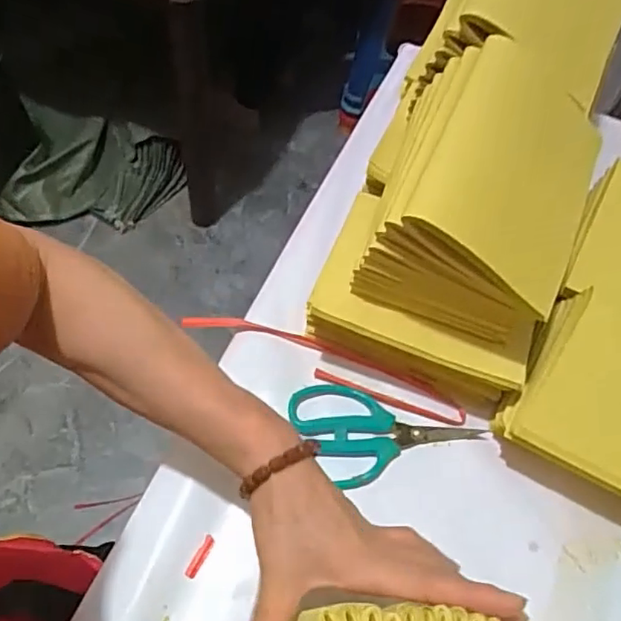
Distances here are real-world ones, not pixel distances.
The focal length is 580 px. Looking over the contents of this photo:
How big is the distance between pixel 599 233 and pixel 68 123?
1.72 meters

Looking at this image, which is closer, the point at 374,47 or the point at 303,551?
the point at 303,551

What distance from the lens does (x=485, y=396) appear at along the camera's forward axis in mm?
474

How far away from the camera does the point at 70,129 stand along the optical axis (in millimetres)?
1812

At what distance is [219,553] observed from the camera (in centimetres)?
41.5

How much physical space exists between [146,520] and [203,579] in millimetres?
60

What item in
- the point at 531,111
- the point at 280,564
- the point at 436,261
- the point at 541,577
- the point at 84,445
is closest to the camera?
the point at 280,564

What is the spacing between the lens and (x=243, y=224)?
5.629ft

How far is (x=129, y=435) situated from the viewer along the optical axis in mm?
1354

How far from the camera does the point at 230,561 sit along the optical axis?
415 millimetres

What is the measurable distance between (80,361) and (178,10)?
1.71 meters

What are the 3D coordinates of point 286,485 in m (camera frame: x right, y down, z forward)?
(-0.013, 0.093, 0.305)

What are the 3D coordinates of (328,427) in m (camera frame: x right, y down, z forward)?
(0.014, 0.093, 0.462)

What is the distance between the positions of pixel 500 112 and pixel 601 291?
0.21m

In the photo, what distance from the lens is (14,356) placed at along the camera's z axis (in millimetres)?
1403

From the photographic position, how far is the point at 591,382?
46.7 centimetres

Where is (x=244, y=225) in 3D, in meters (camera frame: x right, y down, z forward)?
(-0.196, -0.243, 1.713)

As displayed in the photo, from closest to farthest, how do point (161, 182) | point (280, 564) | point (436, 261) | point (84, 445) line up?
point (280, 564) < point (436, 261) < point (84, 445) < point (161, 182)

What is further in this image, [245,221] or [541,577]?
[245,221]

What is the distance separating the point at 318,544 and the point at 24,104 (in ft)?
6.24

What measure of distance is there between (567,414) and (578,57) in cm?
30.3

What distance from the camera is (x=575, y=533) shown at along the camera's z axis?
444 mm

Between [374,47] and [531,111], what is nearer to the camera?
[531,111]
